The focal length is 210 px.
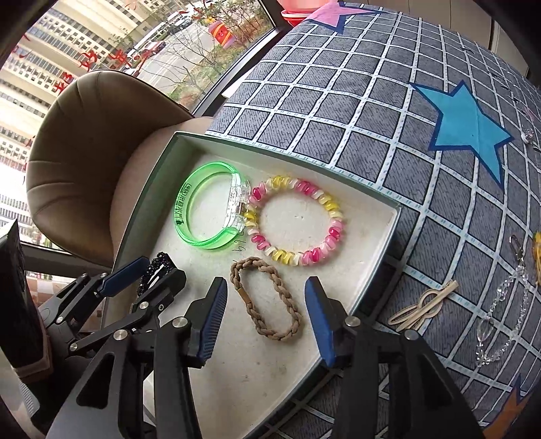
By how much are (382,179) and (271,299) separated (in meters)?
0.119

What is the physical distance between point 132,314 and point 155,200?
0.130 m

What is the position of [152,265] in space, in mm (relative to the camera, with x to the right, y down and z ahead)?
(-100, 31, 166)

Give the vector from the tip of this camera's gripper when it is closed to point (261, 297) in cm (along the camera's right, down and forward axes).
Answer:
(-0.4, 1.2, 1.7)

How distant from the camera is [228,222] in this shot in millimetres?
153

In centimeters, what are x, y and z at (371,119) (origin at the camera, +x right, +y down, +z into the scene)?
(9.1, -9.6, 14.3)

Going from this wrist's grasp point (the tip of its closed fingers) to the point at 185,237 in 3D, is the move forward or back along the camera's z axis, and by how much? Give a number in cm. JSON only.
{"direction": "forward", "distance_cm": 3.9}

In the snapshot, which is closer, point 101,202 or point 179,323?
point 179,323

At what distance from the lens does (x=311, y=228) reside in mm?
142

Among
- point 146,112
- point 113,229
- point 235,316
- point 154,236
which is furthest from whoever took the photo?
point 113,229

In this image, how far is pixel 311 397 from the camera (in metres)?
0.117

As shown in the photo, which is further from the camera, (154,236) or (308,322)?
(154,236)

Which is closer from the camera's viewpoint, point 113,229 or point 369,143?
point 369,143

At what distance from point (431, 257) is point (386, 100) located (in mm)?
142

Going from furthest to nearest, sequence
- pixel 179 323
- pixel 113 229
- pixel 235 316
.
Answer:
pixel 113 229, pixel 235 316, pixel 179 323

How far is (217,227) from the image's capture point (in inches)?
6.80

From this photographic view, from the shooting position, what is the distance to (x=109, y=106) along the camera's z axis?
1.235 ft

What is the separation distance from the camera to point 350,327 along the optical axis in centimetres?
7.2

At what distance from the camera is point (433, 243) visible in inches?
4.24

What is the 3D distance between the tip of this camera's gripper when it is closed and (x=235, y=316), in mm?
44

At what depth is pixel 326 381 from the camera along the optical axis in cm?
11.7

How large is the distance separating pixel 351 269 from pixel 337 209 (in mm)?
41

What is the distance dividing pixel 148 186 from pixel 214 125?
0.100 metres

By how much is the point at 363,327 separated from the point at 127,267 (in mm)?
181

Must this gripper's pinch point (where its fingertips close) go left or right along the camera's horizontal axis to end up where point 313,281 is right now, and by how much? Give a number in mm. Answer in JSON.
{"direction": "right", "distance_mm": 25}

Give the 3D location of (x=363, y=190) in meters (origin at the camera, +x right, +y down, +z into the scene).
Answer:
(0.056, -0.023, 0.107)

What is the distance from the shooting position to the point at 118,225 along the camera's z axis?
1.609 feet
